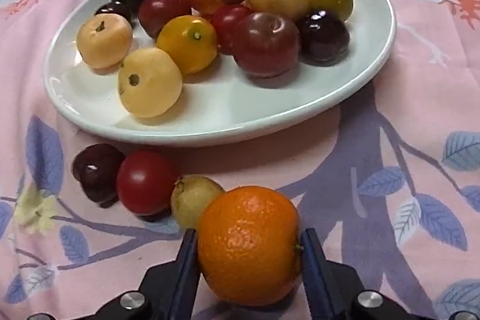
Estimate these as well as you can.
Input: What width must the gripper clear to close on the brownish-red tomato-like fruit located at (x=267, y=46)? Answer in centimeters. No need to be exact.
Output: It's about 4 centimeters across.
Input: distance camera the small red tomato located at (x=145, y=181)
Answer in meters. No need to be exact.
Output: Depth: 0.14 meters.
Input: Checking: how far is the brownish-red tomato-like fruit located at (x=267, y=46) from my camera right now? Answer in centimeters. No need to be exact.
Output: The brownish-red tomato-like fruit located at (x=267, y=46) sits about 17 centimeters away.
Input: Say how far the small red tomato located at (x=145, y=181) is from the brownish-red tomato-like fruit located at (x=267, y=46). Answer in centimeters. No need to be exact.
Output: 9 centimeters or so.
